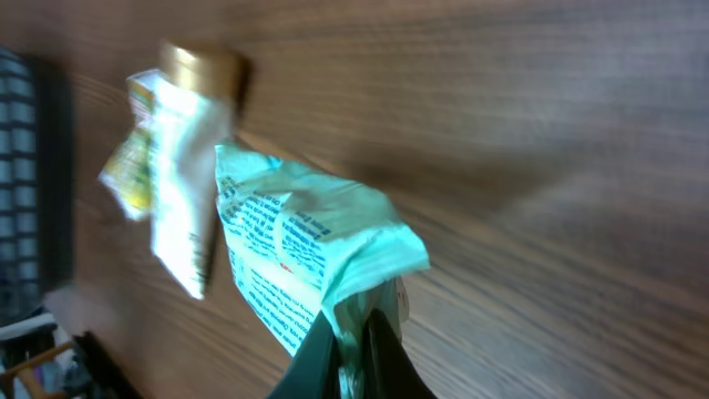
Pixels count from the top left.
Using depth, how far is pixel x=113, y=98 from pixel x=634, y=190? Somewhere around 466 mm.
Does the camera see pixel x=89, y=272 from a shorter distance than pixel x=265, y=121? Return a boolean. false
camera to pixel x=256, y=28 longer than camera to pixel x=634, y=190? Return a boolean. true
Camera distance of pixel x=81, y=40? Pixel x=81, y=40 sits about 424 mm away.
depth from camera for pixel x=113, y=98 Depth: 394 mm.
